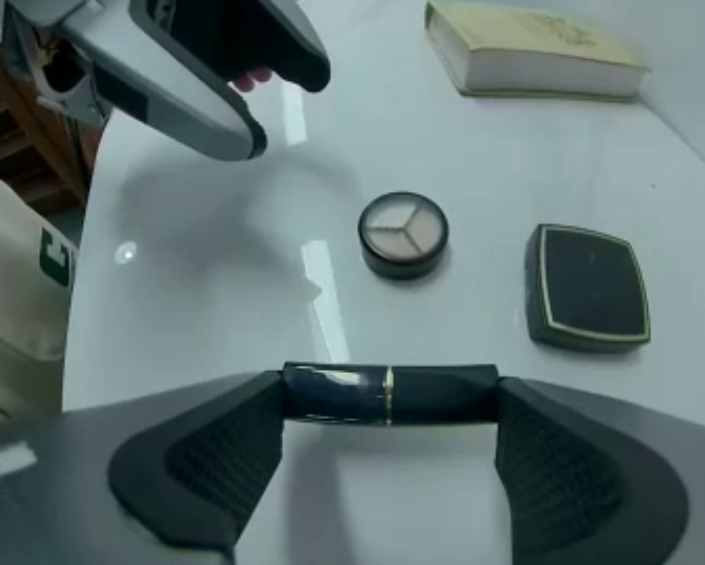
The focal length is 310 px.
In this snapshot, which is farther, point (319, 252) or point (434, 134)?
point (434, 134)

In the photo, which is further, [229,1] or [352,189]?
[352,189]

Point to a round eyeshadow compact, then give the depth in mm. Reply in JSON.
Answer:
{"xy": [404, 233], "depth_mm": 164}

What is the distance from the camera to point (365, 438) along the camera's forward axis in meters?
0.140

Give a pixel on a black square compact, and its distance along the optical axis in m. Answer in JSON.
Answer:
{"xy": [588, 283], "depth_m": 0.140}

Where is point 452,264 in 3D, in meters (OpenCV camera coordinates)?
(0.057, -0.009, 0.173)

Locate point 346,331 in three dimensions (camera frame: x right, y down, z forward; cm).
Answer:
(-0.3, 2.5, 16.2)

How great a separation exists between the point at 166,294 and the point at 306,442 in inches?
4.57

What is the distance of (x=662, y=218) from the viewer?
17.0 centimetres

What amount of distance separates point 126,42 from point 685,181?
40.0 cm

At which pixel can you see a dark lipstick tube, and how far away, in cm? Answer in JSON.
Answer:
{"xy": [390, 392], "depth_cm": 10.3}

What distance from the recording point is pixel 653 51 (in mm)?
192

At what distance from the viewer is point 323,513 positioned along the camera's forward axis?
127mm

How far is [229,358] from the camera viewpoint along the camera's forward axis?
16.0 centimetres

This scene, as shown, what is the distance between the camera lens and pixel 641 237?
0.166 m

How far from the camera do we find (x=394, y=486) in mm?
129

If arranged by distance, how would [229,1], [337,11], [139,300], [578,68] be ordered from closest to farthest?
[229,1] → [139,300] → [578,68] → [337,11]

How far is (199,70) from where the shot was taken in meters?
0.103

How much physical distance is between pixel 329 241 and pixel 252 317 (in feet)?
0.200

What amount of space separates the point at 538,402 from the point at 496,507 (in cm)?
8.5
